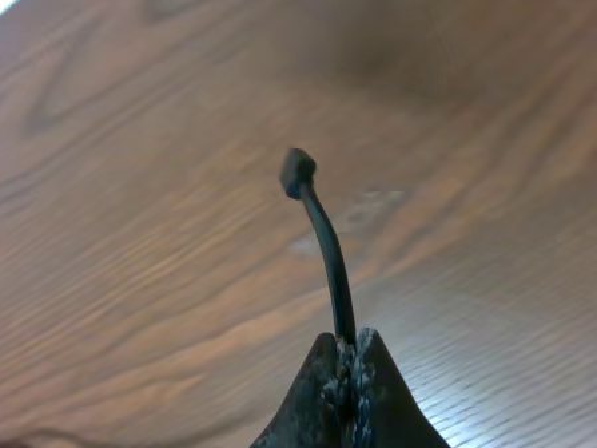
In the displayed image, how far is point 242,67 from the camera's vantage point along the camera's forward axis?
308 millimetres

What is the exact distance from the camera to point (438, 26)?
26.3 centimetres

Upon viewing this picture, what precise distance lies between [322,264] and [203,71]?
6.45 inches

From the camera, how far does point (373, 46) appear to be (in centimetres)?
27.7

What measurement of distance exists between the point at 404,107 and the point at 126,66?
21.6cm

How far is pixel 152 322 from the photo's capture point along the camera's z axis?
32.8 centimetres

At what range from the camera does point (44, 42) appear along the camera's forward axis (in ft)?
1.207

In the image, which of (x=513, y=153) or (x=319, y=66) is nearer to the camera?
(x=513, y=153)

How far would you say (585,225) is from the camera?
234mm

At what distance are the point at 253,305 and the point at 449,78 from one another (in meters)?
0.197

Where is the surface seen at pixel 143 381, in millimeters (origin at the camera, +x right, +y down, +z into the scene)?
(-113, 116, 330)

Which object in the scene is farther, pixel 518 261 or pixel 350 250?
pixel 350 250

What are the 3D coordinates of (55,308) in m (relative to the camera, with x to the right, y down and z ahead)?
(-0.190, 0.066, 0.358)

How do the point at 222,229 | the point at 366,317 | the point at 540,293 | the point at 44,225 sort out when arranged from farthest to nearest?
the point at 44,225
the point at 222,229
the point at 366,317
the point at 540,293

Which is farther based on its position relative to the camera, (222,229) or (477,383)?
(222,229)

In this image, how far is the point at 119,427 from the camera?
337 millimetres

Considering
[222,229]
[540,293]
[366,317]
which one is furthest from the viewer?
[222,229]

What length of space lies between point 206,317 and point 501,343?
0.644ft

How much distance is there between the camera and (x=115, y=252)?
0.341 m

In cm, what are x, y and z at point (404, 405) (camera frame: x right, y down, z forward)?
(1.6, 2.8, 6.6)

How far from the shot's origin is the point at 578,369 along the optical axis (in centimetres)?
23.4

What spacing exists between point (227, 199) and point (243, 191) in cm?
1.3

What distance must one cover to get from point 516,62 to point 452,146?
0.205 ft
